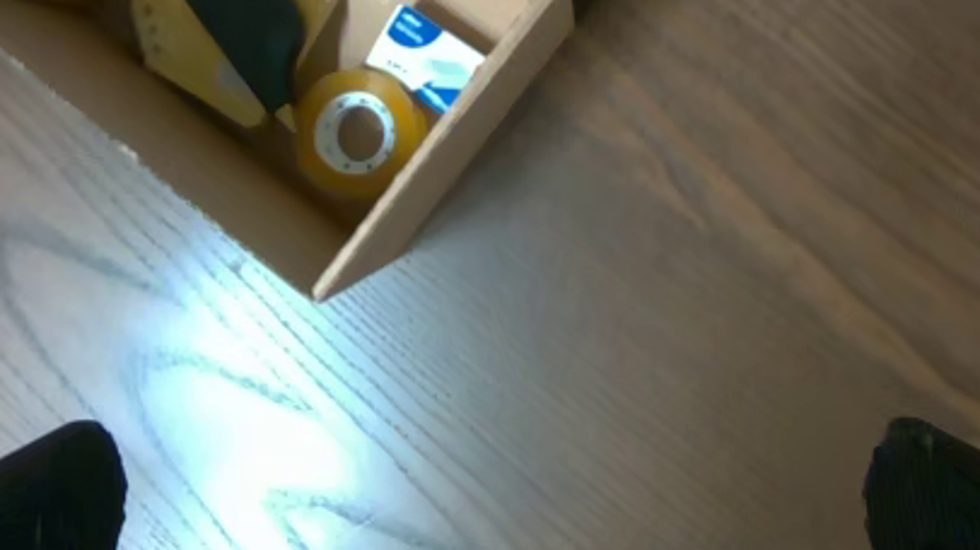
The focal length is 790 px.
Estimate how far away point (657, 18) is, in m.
0.334
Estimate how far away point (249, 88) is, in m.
0.344
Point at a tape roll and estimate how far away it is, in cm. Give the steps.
Position in the image: (363, 95)
Opposite edges: (313, 183), (394, 81)
Apparent size = sqrt((394 - 313)^2 + (183 - 81)^2) = 130 px
Real size ≈ 5.7 cm
Depth = focal length * real size / apparent size = 790 * 5.7 / 130 = 34.6 cm
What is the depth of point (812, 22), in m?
0.325
